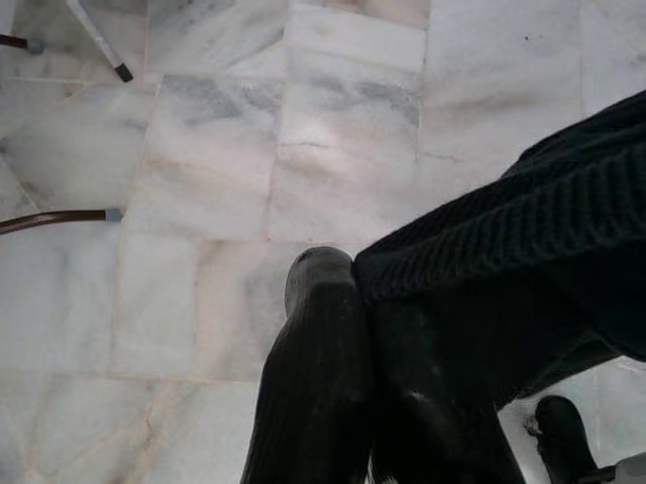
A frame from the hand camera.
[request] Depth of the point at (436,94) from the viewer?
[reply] About 81.0 cm from the camera.
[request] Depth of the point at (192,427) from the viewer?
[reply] About 66.3 cm from the camera.
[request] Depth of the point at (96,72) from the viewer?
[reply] About 84.7 cm from the camera.
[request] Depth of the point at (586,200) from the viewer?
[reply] About 7.0 cm from the camera.
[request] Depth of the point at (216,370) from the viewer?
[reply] About 68.3 cm from the camera.
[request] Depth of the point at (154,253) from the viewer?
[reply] About 73.5 cm from the camera.
